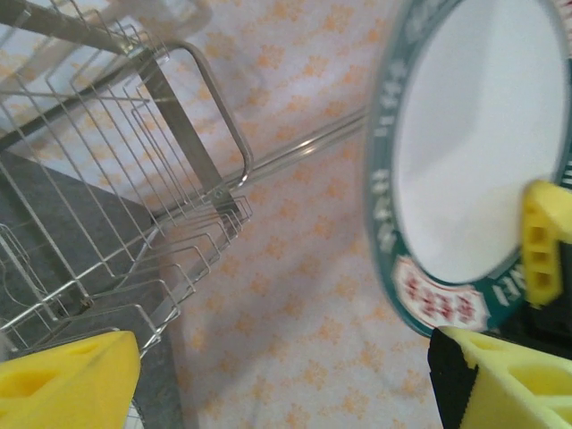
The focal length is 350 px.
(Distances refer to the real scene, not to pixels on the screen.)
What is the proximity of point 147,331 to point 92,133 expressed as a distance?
0.517 m

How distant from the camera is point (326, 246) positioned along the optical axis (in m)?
0.778

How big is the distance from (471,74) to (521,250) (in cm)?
10.4

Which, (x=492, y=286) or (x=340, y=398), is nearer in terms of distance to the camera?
(x=492, y=286)

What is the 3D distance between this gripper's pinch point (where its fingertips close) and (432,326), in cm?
9.0

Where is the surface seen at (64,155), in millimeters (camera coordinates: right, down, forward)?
(-405, -112, 651)

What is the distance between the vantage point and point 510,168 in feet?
0.591

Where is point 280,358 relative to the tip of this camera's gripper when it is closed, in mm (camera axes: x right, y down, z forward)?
(-4, 273, 658)

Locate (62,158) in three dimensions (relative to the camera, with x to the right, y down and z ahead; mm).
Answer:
(-415, -107, 659)

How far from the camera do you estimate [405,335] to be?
26.58 inches

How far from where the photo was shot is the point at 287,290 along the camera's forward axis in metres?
0.785

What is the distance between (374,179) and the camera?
119mm

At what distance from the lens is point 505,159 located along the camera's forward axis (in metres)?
0.177

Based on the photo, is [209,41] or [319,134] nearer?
[209,41]

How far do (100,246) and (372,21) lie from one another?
2.155ft

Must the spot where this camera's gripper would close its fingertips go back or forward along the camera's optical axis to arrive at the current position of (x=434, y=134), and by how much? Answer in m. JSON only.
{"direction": "forward", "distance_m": 0.051}

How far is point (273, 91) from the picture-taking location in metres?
0.667

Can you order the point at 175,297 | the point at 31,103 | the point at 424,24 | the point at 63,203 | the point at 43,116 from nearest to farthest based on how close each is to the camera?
1. the point at 424,24
2. the point at 175,297
3. the point at 43,116
4. the point at 31,103
5. the point at 63,203

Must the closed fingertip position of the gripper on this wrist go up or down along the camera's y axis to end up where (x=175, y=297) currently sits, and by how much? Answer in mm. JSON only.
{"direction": "down", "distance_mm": 31}

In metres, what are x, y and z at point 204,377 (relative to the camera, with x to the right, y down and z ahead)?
(-0.178, 0.373, 0.803)

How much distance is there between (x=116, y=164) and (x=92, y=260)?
0.656 feet

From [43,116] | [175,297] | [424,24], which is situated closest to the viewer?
[424,24]

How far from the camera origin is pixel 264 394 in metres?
0.744

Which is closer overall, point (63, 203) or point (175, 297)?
point (175, 297)

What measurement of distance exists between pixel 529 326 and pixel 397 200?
0.424ft

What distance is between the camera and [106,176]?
706 millimetres

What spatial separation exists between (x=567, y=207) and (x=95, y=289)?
0.699 m
